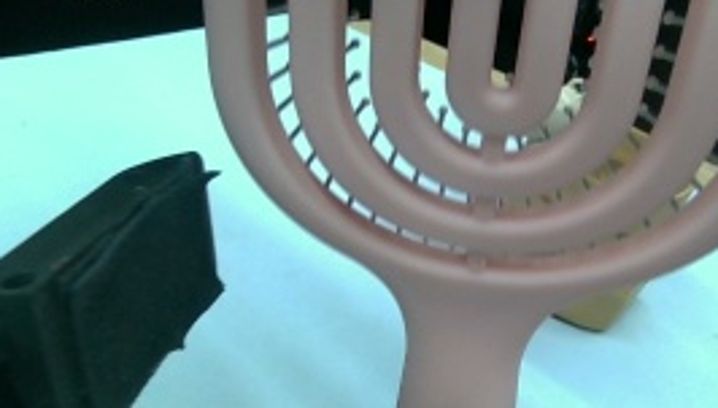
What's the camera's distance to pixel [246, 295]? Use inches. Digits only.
10.6

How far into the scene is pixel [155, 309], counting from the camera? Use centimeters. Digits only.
8.1

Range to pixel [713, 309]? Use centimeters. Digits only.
28.7

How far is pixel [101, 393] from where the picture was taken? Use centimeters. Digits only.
7.1

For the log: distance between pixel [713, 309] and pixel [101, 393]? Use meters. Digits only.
0.305

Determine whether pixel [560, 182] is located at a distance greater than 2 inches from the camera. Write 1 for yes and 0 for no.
1

